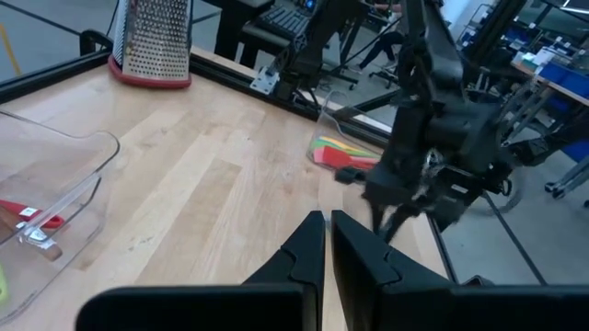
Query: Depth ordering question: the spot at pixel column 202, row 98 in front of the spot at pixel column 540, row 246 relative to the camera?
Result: Yes.
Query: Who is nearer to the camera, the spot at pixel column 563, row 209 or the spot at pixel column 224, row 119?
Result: The nearer one is the spot at pixel column 224, row 119.
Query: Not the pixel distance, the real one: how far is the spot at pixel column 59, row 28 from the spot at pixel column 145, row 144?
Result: Approximately 295 centimeters.
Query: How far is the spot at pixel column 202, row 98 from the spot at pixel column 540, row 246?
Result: About 292 centimeters apart.
